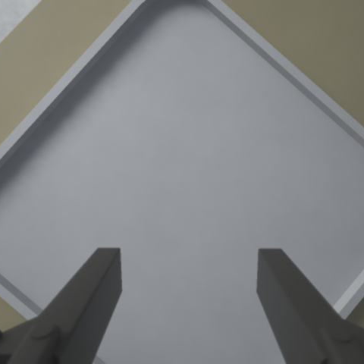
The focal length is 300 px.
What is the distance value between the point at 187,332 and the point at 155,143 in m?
0.149

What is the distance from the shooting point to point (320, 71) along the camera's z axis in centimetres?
24.6

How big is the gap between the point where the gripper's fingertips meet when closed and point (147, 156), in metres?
0.129

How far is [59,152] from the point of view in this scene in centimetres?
23.4

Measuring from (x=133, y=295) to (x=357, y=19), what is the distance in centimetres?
28.8

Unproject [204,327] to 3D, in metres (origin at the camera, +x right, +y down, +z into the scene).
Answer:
(0.017, 0.113, 0.236)

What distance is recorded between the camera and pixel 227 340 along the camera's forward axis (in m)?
0.237

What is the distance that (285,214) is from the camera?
240 millimetres

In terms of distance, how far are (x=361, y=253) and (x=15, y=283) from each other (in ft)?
0.892

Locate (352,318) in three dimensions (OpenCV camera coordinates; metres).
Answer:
(0.138, 0.110, 0.244)

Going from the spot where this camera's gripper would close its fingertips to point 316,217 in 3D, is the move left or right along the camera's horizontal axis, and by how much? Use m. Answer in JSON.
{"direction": "right", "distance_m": 0.105}

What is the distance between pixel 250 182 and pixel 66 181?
14.3cm

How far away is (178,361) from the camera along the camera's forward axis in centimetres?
23.5

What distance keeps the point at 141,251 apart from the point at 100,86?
13.2cm

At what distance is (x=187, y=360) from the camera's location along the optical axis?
23.5 cm

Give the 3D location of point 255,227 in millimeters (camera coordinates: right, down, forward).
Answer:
(58, 36, 239)

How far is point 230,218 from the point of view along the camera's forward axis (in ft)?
0.782

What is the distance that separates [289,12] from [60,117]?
202mm

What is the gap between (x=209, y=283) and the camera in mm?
237

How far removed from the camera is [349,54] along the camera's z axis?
9.75 inches
